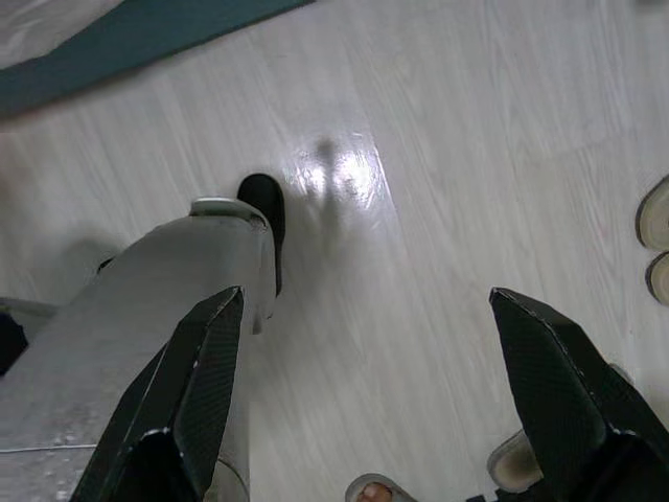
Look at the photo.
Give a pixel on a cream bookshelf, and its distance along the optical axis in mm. I can't tell, because I don't see any cream bookshelf.
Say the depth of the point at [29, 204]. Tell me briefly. About 604 mm.
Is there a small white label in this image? nope
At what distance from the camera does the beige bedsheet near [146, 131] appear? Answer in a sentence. This photo doesn't show any beige bedsheet.
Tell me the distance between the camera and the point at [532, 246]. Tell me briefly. Close to 666 mm.
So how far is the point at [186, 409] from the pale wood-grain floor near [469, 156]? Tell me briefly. Roughly 627 mm in a straight line.
